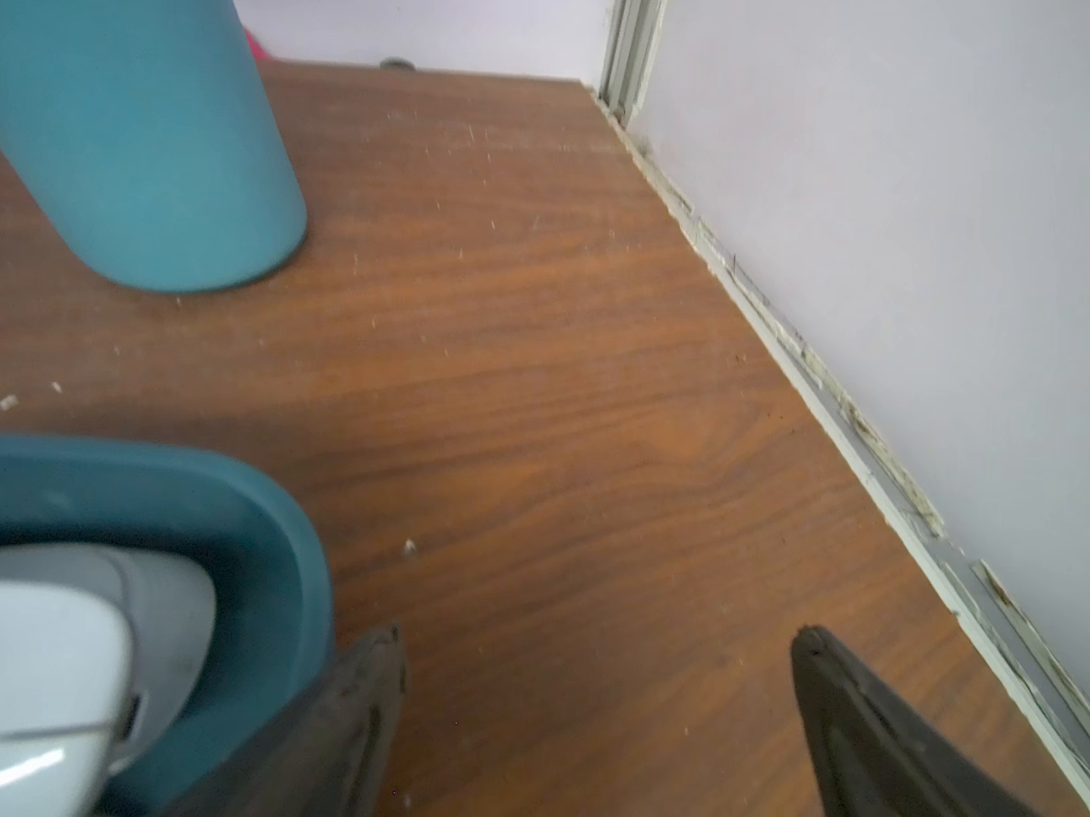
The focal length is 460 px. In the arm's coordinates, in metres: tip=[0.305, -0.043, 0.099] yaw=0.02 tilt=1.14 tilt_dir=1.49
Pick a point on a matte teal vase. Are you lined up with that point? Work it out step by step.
Matte teal vase: pixel (112, 92)
Going straight down, the gripper lands at: (539, 711)
Error right in the image ≈ -0.169 m
Error up in the image ≈ 0.151 m
Image right, in the arm's axes = (cos(yaw), sin(yaw)) = (cos(0.02), sin(0.02)) = (1.000, 0.020)
Image up, in the arm's axes = (-sin(yaw), cos(yaw)) = (-0.020, 1.000)
Move = error right × image right + error up × image up = -0.169 × (1.000, 0.020) + 0.151 × (-0.020, 1.000) = (-0.172, 0.148) m
Target = tip + move = (0.305, -0.043) + (-0.172, 0.148) = (0.133, 0.105) m
Length of the move = √((-0.172)² + 0.148²) = 0.227 m
Lined up (within 0.02 m)? 0.227 ≥ 0.02, so no
